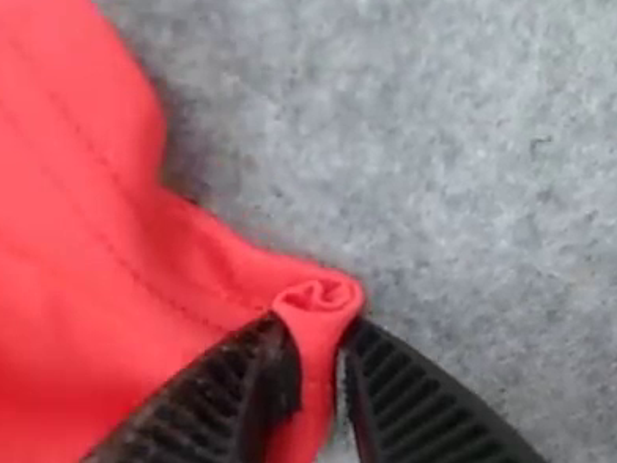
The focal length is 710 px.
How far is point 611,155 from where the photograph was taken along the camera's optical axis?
0.368ft

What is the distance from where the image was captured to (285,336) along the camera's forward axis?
11.4 cm

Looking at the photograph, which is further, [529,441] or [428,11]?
[529,441]

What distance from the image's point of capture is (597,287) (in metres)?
0.119

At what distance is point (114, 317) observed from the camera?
115 millimetres

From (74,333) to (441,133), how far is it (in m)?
0.065

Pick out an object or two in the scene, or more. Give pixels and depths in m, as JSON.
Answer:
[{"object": "red shirt", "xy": [8, 213], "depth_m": 0.110}, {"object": "grey table", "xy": [573, 54], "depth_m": 0.108}]

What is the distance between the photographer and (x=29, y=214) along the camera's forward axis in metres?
0.110

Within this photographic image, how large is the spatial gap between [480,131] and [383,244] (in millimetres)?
24

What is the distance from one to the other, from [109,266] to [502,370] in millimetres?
68

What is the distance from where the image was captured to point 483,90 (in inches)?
4.31

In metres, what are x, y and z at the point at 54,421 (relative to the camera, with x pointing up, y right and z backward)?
(-0.031, -0.041, -0.120)

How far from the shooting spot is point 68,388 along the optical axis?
0.118 metres

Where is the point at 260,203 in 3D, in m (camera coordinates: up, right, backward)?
(0.004, -0.008, -0.114)

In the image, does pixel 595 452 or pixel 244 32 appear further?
pixel 595 452

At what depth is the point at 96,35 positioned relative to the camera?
0.106m

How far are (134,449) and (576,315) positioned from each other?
0.246 ft
